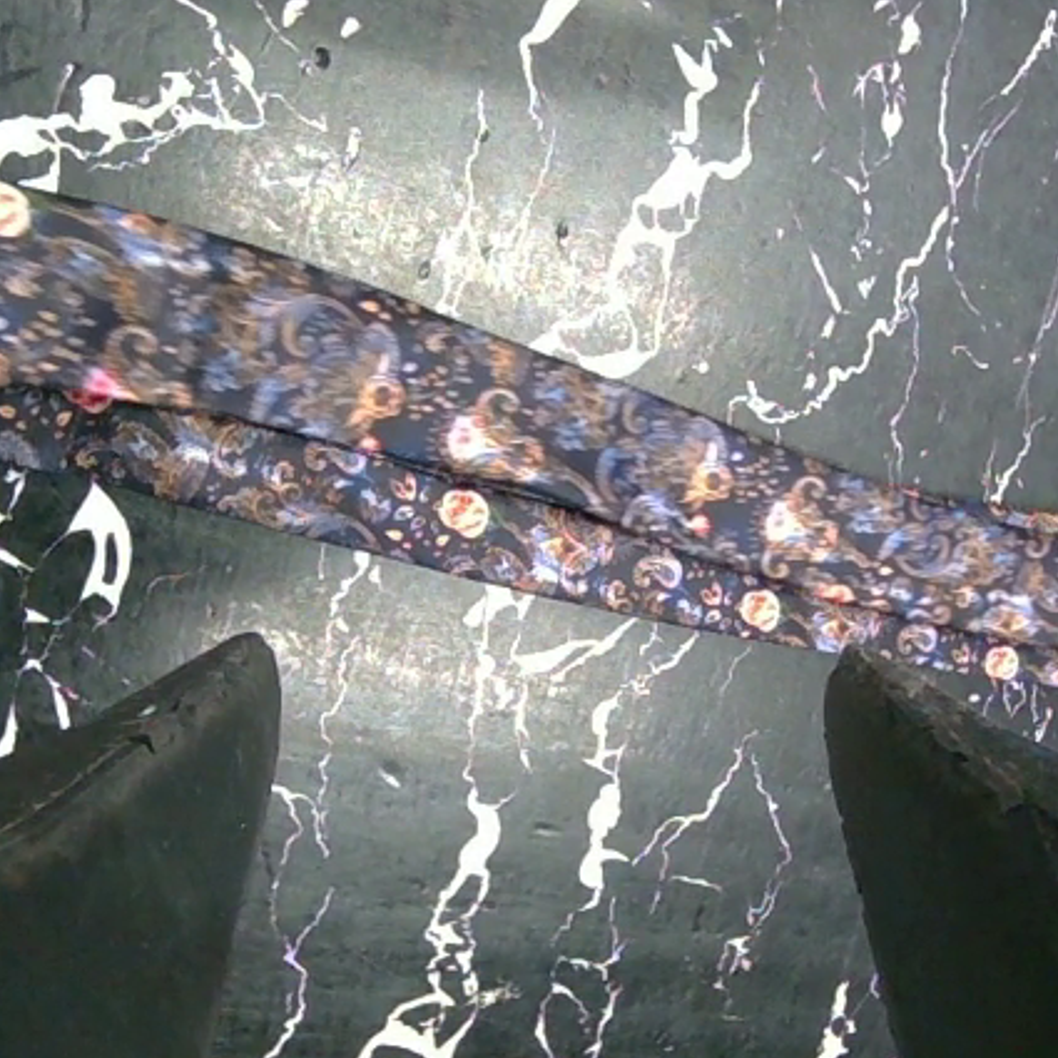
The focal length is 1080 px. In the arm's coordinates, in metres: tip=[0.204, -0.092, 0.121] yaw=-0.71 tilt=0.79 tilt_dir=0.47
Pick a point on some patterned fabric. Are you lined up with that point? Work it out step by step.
Patterned fabric: pixel (486, 489)
Spot straight below the gripper: (387, 544)
Offset right in the image ≈ 0.024 m
Offset up in the image ≈ 0.012 m
Image right, in the arm's axes = (cos(yaw), sin(yaw)) = (cos(-0.71), sin(-0.71)) = (0.758, -0.652)
Image up, in the arm's axes = (-sin(yaw), cos(yaw)) = (0.652, 0.758)
Move = offset right · image right + offset up · image up = 0.024 · (0.758, -0.652) + 0.012 · (0.652, 0.758) = (0.026, -0.007) m
Goal = tip + move = (0.204, -0.092) + (0.026, -0.007) = (0.230, -0.099) m
Distance to move = √(0.026² + (-0.007)²) = 0.027 m
Lined up (within 0.02 m)? 0.027 ≥ 0.02, so no
